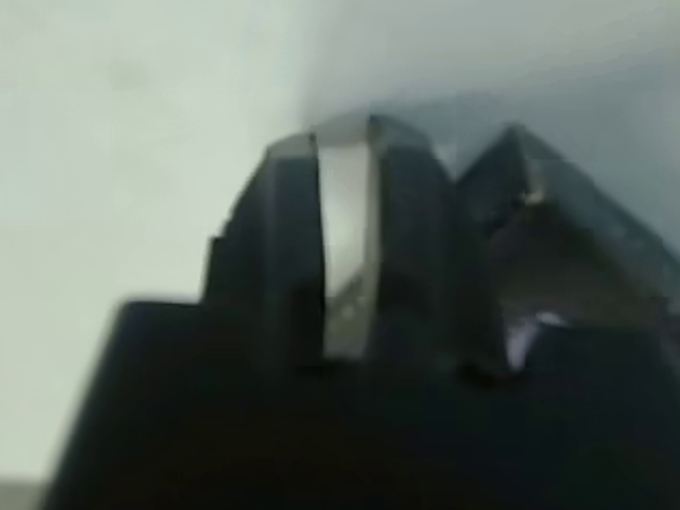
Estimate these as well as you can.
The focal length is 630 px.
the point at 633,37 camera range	4 in.
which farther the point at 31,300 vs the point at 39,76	The point at 31,300.
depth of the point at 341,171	5 in.
